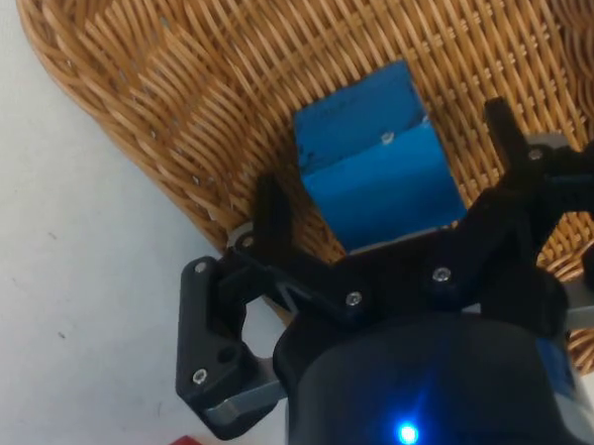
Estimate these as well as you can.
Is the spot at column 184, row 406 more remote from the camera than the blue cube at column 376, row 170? yep
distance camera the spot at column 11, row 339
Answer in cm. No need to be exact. Looks like 34 cm.
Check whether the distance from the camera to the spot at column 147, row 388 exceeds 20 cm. yep
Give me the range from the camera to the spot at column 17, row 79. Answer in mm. It's 256 mm away.
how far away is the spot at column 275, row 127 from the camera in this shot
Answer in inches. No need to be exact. It's about 10 in away.
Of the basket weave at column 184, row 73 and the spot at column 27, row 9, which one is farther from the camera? The basket weave at column 184, row 73 is further.
